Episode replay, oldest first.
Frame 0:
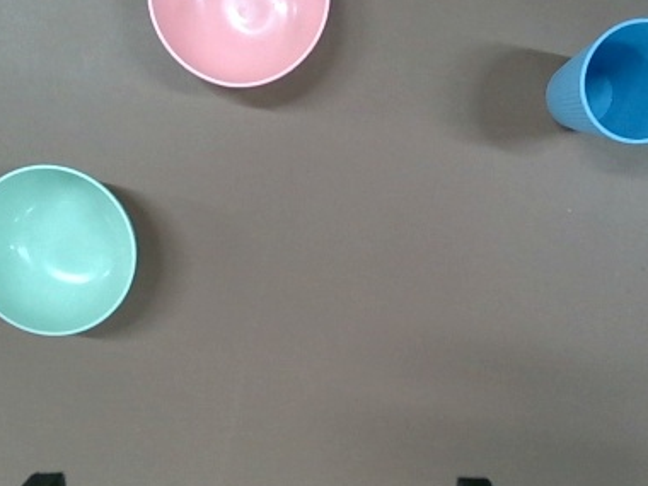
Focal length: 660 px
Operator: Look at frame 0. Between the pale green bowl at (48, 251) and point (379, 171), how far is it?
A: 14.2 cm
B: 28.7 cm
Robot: B
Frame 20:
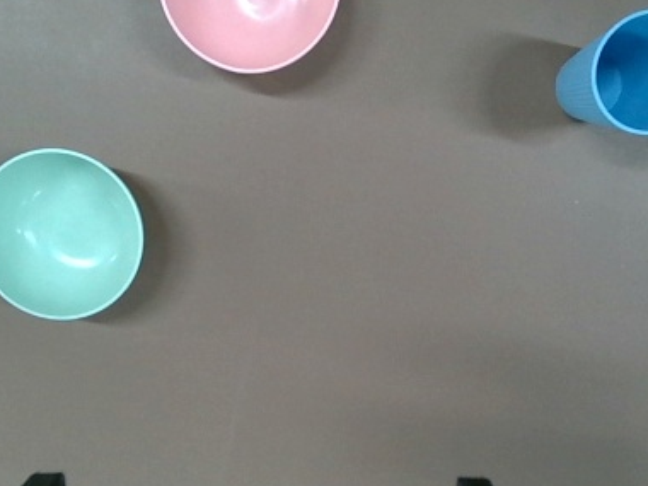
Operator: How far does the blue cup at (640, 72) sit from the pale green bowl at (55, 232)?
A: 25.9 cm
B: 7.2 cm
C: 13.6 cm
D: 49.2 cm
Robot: D
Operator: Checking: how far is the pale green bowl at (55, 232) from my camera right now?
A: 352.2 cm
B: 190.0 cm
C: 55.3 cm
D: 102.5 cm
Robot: C
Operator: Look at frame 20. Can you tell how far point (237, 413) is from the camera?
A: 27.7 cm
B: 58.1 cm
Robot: B
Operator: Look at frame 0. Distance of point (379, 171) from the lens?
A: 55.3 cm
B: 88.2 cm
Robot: A
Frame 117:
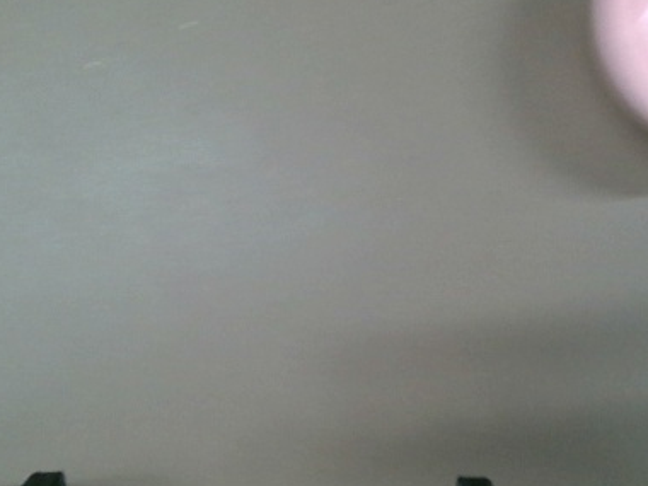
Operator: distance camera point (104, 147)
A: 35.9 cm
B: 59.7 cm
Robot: A
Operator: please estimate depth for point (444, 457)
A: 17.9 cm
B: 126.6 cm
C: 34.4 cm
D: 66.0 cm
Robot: C
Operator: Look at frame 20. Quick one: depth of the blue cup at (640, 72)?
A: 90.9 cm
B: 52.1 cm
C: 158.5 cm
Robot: B
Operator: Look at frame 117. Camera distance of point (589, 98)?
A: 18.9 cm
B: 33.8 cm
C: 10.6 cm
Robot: B
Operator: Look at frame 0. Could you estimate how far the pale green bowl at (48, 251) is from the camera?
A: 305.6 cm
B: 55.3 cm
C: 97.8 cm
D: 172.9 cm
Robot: B
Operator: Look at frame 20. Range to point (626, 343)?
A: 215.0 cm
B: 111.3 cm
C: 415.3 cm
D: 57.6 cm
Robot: D
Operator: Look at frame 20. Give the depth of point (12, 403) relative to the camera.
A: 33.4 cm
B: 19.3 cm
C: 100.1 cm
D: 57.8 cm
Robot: D
